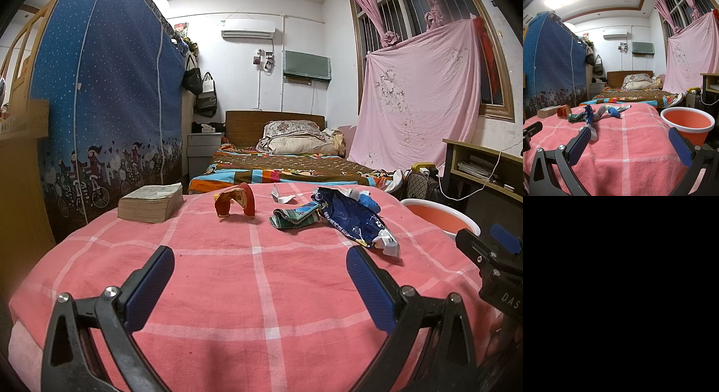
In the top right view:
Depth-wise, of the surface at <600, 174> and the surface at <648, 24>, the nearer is the surface at <600, 174>.
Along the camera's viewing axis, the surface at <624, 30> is 7.9 feet out.
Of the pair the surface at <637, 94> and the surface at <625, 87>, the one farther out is the surface at <625, 87>.
